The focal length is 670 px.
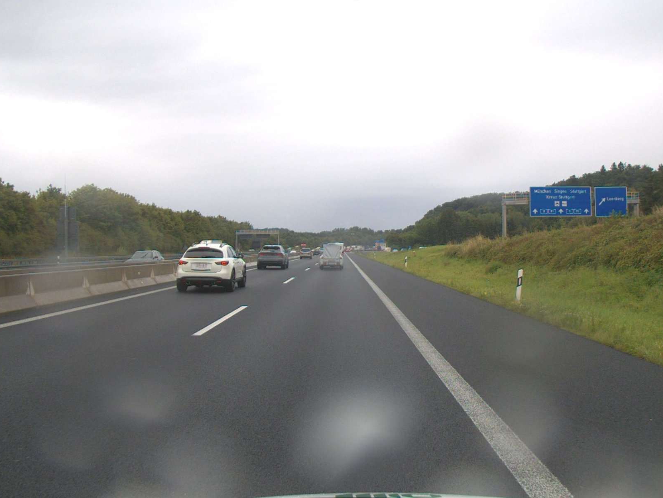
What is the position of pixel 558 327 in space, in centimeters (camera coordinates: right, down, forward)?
(479, 157, 1396)

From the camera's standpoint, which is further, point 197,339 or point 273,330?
point 273,330

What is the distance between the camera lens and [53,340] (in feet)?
36.5

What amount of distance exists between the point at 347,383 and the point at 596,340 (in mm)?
6302

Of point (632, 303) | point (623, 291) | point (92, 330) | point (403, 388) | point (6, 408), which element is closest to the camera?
point (6, 408)

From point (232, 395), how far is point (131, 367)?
234 cm

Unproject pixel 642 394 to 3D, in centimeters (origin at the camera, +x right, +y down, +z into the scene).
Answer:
(336, 150, 713)

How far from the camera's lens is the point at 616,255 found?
22584 millimetres

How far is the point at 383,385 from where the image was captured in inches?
297

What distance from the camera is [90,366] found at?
29.0ft

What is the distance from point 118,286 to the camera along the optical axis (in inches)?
887

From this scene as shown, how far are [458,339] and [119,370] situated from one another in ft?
19.3

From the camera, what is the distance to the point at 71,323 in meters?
13.6

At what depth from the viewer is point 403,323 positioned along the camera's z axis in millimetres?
13925

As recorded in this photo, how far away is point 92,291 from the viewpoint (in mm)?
20142

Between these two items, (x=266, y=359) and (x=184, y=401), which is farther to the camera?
(x=266, y=359)

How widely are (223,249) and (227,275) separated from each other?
1.04 m

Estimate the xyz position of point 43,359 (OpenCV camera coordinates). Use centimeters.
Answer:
(-391, 143, 924)

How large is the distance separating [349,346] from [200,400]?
4.09 meters

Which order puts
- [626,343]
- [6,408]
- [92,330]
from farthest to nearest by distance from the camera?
[92,330], [626,343], [6,408]

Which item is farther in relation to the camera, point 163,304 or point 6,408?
point 163,304

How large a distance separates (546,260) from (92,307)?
2074cm

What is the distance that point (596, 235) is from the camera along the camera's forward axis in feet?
88.6
